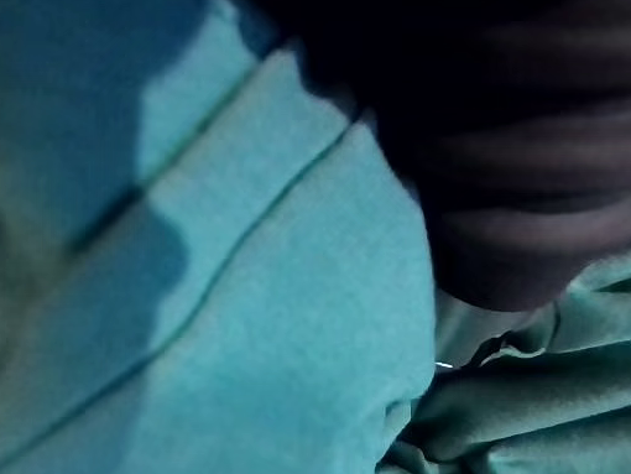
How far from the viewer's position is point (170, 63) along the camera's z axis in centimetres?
5.2

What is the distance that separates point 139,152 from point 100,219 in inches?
0.42

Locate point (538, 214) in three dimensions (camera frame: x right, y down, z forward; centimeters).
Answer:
(3.9, -0.4, 6.4)

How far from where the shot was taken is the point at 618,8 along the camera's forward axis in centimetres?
4.1

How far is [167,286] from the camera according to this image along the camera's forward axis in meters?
0.052

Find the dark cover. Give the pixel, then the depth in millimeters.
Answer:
[545,104], 56 millimeters

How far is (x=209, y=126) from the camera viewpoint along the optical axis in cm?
5.5

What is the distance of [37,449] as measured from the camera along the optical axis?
0.048 metres

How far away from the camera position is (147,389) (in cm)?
5.1

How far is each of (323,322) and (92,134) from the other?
4.2 cm

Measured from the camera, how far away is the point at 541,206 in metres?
0.063

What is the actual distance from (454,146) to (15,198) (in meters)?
0.063

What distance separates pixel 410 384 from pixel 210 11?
0.067 m

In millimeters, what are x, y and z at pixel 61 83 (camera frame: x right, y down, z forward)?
(-32, -20, 50)

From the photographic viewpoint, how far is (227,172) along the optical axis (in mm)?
55
